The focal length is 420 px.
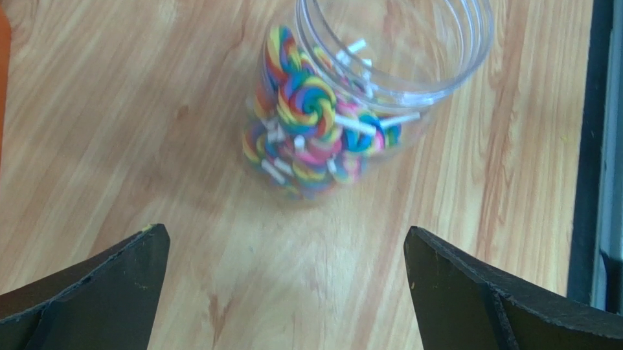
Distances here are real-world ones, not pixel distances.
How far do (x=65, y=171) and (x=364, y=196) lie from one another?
0.536ft

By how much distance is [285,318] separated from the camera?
21.7 cm

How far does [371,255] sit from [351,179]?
5.9 centimetres

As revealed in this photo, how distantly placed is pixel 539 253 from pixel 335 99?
18.9cm

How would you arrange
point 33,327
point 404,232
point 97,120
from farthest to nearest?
point 404,232 > point 97,120 > point 33,327

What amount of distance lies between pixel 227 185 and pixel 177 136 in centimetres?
3.9

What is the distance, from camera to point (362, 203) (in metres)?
0.249

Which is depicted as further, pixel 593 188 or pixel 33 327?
pixel 593 188

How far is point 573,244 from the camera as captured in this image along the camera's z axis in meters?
0.300

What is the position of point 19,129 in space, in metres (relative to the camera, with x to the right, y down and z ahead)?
(-0.149, -0.024, 0.206)

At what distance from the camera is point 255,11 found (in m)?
0.266

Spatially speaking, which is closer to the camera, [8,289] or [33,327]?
[33,327]

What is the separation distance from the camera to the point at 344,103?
0.173 meters

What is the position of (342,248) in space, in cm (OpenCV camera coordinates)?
(1.7, 4.2, 23.7)

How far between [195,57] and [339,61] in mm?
142

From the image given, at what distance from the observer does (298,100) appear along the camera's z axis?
16.6cm

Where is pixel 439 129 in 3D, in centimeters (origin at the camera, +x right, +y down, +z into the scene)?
(8.3, -2.9, 28.0)

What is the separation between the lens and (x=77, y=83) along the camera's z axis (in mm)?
221

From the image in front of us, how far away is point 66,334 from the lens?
78 millimetres

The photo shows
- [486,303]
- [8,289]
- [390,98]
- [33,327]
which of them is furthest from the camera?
[8,289]

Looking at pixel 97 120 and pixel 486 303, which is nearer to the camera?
pixel 486 303

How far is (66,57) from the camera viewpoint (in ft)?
0.733

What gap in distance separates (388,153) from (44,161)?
170 mm
